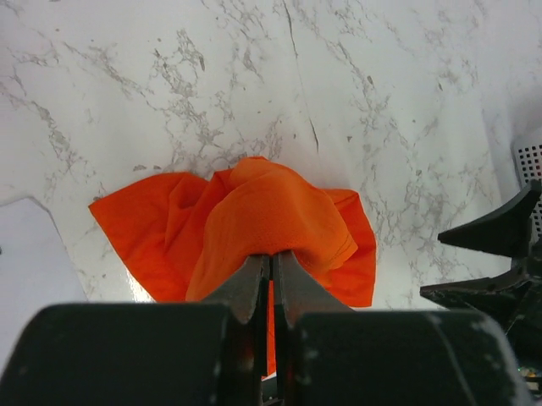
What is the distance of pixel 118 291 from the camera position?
0.403m

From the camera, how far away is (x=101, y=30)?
41.4cm

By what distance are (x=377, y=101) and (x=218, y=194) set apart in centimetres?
28.6

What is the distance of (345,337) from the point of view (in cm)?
3.2

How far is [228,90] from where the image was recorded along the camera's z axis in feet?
1.478

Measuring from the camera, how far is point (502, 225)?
1.152 ft

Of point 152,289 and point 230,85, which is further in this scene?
point 230,85

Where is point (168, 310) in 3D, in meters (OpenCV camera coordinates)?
(-0.011, 0.011, 0.034)

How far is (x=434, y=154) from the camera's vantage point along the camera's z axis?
529mm

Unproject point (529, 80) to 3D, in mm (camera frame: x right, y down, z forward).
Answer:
(455, -222, 589)

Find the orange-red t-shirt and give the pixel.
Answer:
[262,211]

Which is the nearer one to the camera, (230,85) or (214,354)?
(214,354)

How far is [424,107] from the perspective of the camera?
0.529 metres

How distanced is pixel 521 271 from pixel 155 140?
410 millimetres

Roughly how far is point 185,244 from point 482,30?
23.88 inches

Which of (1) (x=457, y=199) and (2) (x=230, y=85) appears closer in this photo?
(2) (x=230, y=85)

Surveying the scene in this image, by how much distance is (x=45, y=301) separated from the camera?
0.381m

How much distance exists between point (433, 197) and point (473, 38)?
0.955 ft
